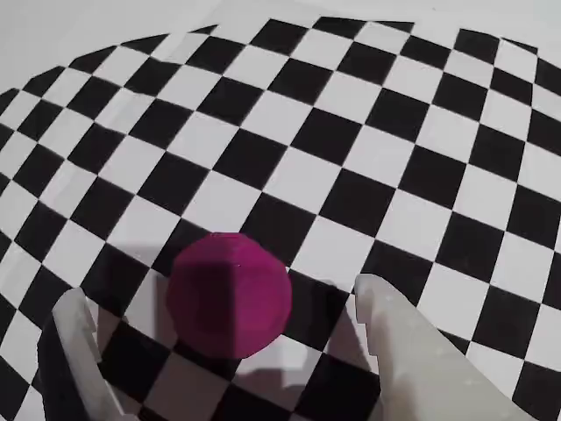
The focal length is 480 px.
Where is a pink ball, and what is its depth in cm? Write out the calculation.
Position in the image: (229, 298)
Edges: (166, 296), (291, 296)
Span in the image = 291 − 166 = 125 px
Actual span ≈ 3.2 cm
Depth = focal length × actual span ÷ span in the image = 480 × 3.2 ÷ 125 = 12.3 cm
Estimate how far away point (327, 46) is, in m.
0.19
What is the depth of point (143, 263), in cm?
14.7
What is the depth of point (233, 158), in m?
0.17
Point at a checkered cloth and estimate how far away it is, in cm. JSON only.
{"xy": [390, 149], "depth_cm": 16.7}
